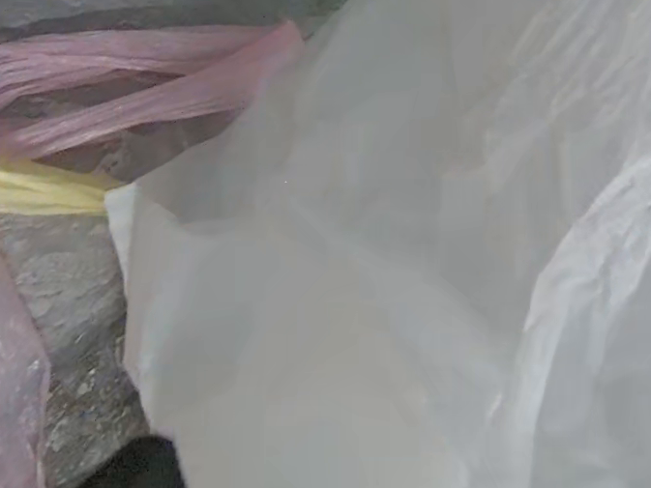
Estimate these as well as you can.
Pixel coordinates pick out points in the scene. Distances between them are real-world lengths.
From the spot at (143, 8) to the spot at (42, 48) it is 4.8cm.
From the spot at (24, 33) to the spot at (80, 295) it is 11.8cm.
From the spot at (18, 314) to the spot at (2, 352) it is 1.5cm.
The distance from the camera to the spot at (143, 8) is 35.4cm.
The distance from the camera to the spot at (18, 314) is 33.9cm.
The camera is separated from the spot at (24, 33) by 34.3cm.
